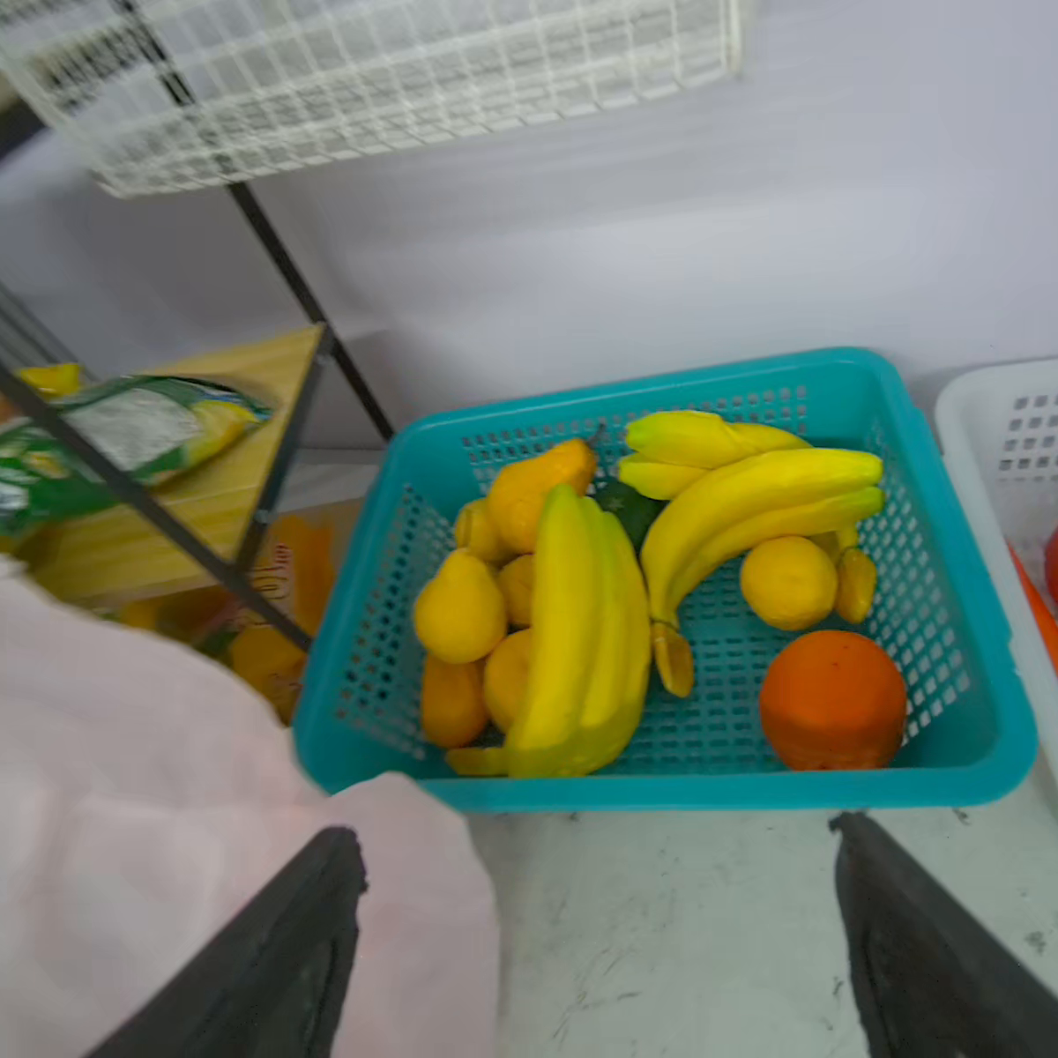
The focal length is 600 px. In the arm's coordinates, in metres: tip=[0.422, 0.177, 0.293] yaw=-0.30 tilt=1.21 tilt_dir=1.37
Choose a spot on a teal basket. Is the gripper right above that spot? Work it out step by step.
Teal basket: pixel (667, 790)
Spot straight below the gripper: (719, 1005)
Error right in the picture ≈ -0.004 m
Error up in the picture ≈ 0.061 m
Picture right, in the arm's axes = (cos(yaw), sin(yaw)) = (cos(-0.30), sin(-0.30)) = (0.955, -0.296)
Picture up, in the arm's axes = (-sin(yaw), cos(yaw)) = (0.296, 0.955)
Move = error right × picture right + error up × picture up = -0.004 × (0.955, -0.296) + 0.061 × (0.296, 0.955) = (0.014, 0.059) m
Goal = tip + move = (0.422, 0.177) + (0.014, 0.059) = (0.436, 0.236) m
Distance to move = √(0.014² + 0.059²) = 0.061 m
Lined up (within 0.02 m)? 0.061 ≥ 0.02, so no
